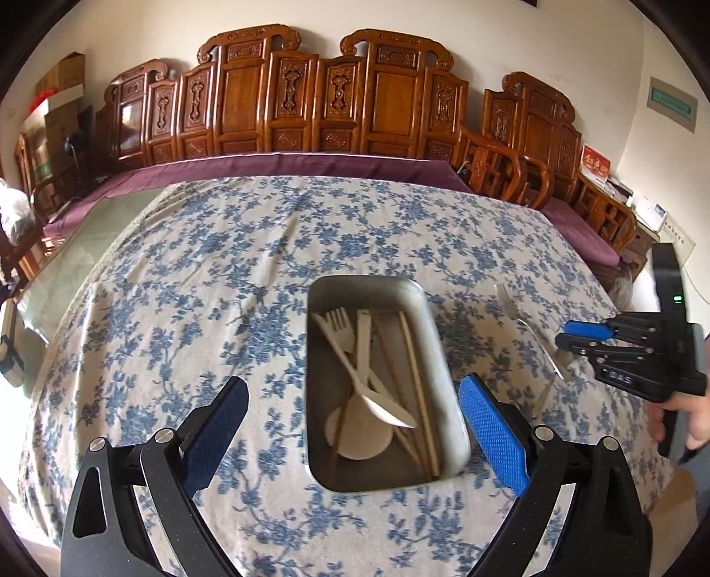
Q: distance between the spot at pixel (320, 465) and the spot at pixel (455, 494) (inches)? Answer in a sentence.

The Euclidean distance from the spot at pixel (320, 465) to the spot at pixel (455, 494) measures 5.0 in.

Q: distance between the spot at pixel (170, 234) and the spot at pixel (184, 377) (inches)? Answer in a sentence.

The Euclidean distance from the spot at pixel (170, 234) to the spot at pixel (184, 377) measures 12.2 in.

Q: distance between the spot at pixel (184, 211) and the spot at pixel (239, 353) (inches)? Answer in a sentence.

The Euclidean distance from the spot at pixel (184, 211) to the spot at pixel (239, 353) measures 15.3 in.

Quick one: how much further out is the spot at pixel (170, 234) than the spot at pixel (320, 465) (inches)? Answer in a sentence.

The additional distance from the camera to the spot at pixel (170, 234), beyond the spot at pixel (320, 465), is 9.0 in.

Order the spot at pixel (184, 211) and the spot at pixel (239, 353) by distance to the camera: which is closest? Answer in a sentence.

Looking at the spot at pixel (184, 211) and the spot at pixel (239, 353), the camera sits closer to the spot at pixel (239, 353).

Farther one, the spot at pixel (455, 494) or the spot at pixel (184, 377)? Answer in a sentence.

Between the spot at pixel (455, 494) and the spot at pixel (184, 377), the one lying at greater depth is the spot at pixel (184, 377).

